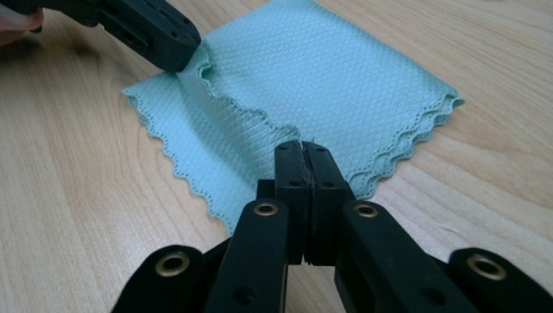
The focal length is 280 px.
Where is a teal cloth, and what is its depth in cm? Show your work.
Location: (288, 77)
Edge pixels: (189, 182), (389, 48)
Apparent span = √((389 − 189)² + (182 − 48)²) = 241 px
Physical span ≈ 12.2 cm
Depth = focal length × physical span ÷ apparent span = 280 × 12.2 ÷ 241 = 14.2 cm
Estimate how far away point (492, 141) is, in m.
0.128
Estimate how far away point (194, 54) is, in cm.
14.5
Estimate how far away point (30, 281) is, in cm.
11.3
